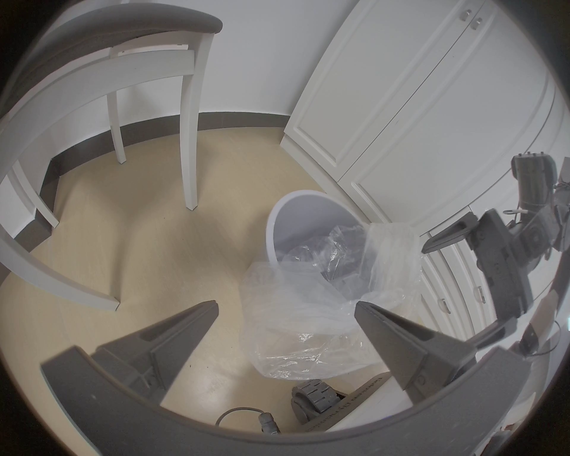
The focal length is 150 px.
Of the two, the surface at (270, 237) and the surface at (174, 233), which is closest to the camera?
surface at (270, 237)

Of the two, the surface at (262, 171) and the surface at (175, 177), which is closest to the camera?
surface at (175, 177)

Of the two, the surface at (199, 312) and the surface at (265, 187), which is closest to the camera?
surface at (199, 312)

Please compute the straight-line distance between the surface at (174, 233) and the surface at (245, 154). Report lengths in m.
0.467

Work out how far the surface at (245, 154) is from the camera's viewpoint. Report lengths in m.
0.644

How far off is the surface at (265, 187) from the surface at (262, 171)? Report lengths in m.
0.095

